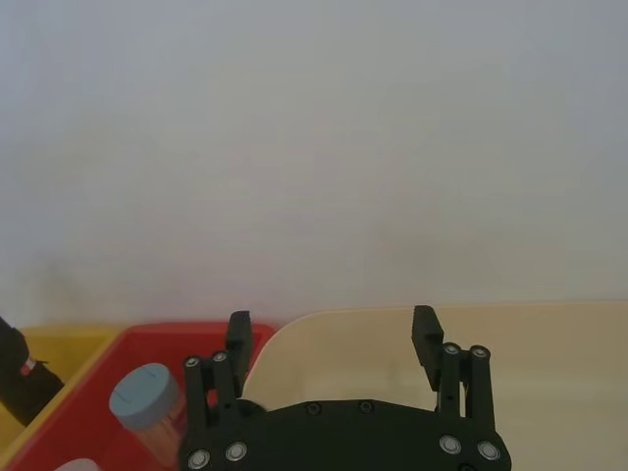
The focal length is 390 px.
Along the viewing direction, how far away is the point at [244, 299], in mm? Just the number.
351
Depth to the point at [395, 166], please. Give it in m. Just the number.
0.250
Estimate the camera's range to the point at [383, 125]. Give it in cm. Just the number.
23.6
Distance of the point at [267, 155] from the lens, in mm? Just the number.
267
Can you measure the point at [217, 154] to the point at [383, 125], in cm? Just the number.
11.8
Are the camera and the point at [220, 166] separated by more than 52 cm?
Nope.
